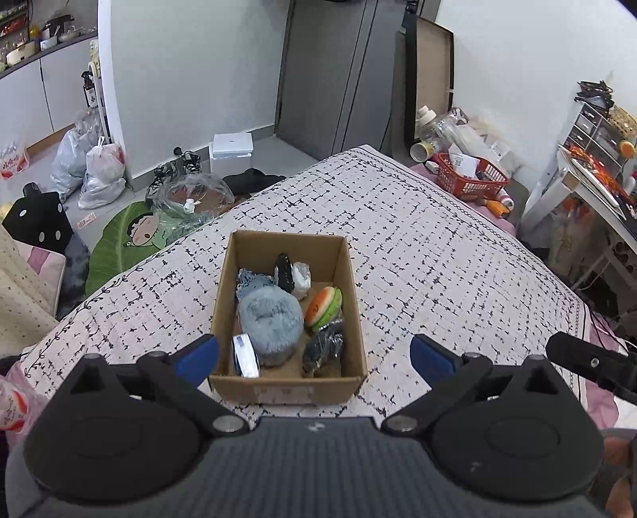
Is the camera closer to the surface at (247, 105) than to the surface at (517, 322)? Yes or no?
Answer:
No
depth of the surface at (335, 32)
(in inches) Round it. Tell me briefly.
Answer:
About 40 inches from the camera.
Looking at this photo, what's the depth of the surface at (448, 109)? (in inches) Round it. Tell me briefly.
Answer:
36 inches.
